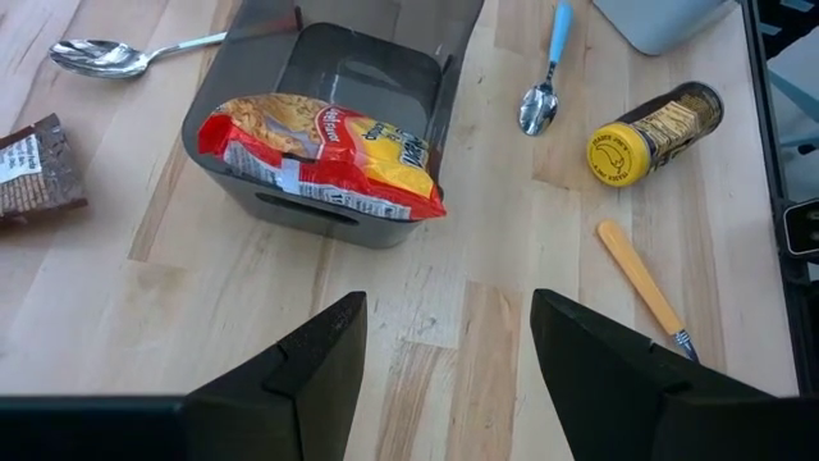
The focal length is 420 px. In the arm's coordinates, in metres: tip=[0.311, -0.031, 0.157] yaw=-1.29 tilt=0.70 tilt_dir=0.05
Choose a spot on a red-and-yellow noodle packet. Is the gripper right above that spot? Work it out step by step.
Red-and-yellow noodle packet: pixel (320, 146)
Going straight down, the gripper lands at: (379, 347)
Error right in the picture ≈ -0.041 m
Error up in the picture ≈ 0.083 m
Picture right, in the arm's axes = (cos(yaw), sin(yaw)) = (cos(-1.29), sin(-1.29)) = (0.277, -0.961)
Picture up, in the arm's axes = (-sin(yaw), cos(yaw)) = (0.961, 0.277)
Move = error right × picture right + error up × picture up = -0.041 × (0.277, -0.961) + 0.083 × (0.961, 0.277) = (0.068, 0.062) m
Target = tip + move = (0.311, -0.031) + (0.068, 0.062) = (0.379, 0.031) m
Length of the move = √(0.068² + 0.062²) = 0.092 m
Lined up (within 0.02 m)? 0.092 ≥ 0.02, so no
